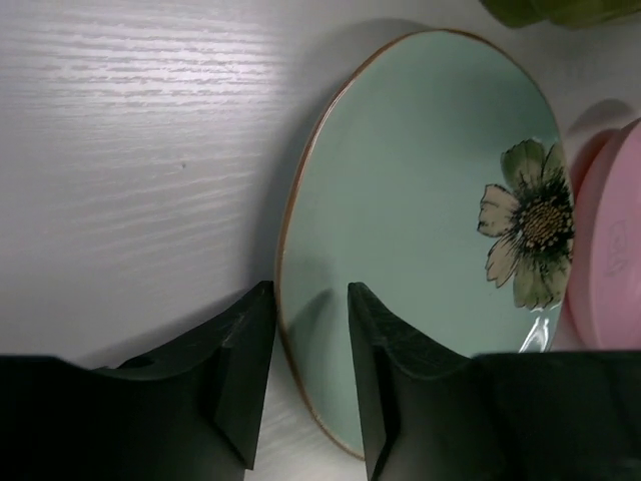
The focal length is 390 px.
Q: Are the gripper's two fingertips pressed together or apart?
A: They are apart, with a gap between them.
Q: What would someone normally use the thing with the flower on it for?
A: It is normally used for serving or holding food.
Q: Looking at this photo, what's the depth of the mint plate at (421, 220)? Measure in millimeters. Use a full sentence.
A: The photo places the mint plate at (421, 220) at a depth of 185 mm.
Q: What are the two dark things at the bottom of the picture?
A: They are the black fingers of the gripper.
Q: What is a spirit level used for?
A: It is used to check whether a surface is perfectly horizontal or vertical.
